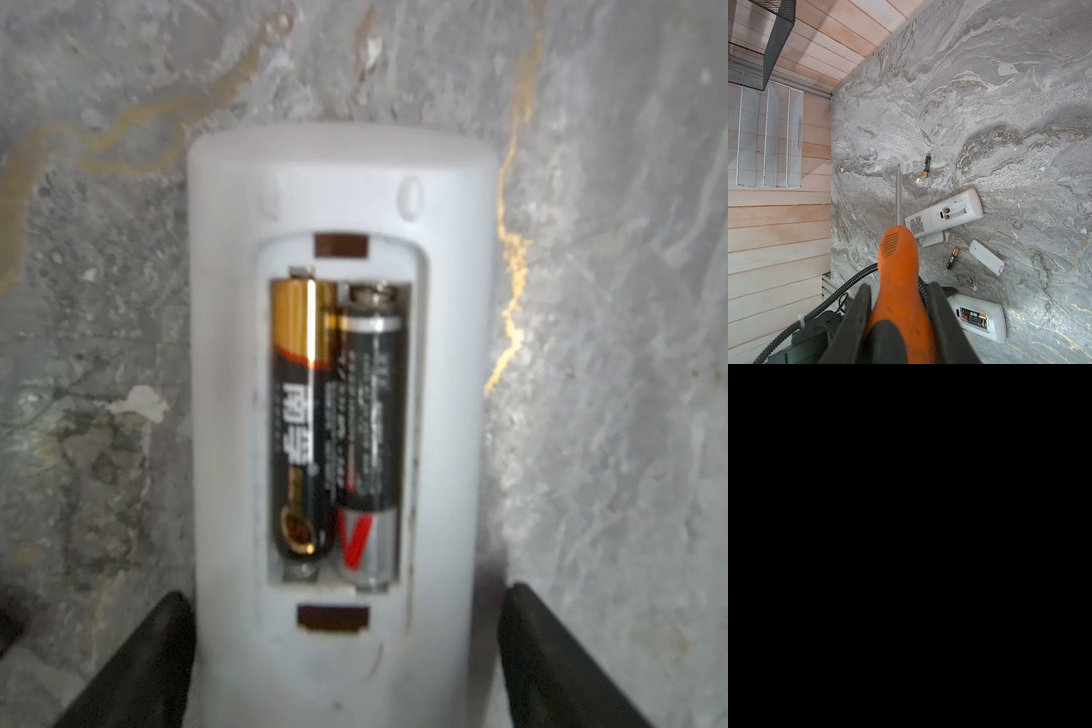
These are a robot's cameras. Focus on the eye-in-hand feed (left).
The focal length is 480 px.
Q: what's the forward distance to the remote near 342,198 from the fingertips along the approach axis
A: 0.6 centimetres.
Q: To have my jaws aim straight at the remote near 342,198, which way in my camera view: up or down?
A: Up.
